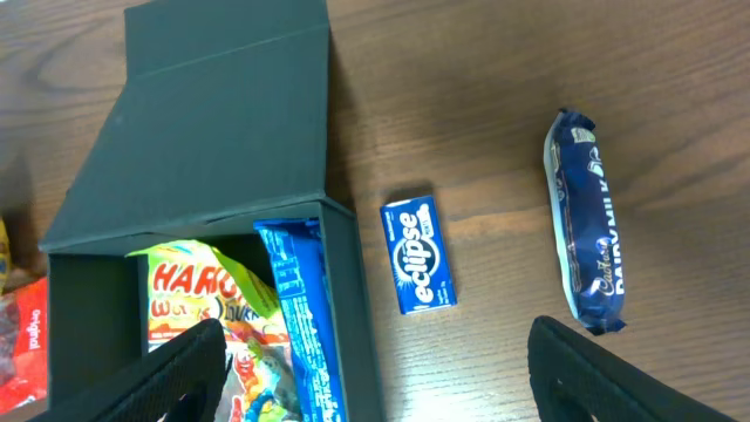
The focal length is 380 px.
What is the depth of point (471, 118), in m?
0.291
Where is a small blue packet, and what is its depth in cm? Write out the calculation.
Location: (587, 238)
Endpoints: (568, 113), (601, 333)
Size in the image = sqrt((601 - 568)**2 + (333 - 113)**2) = 222 px
True size ~ 14.3 cm
Depth = focal length * true size / size in the image = 380 * 14.3 / 222 = 24.5 cm
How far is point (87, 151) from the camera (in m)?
0.355
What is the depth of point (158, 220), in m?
0.240
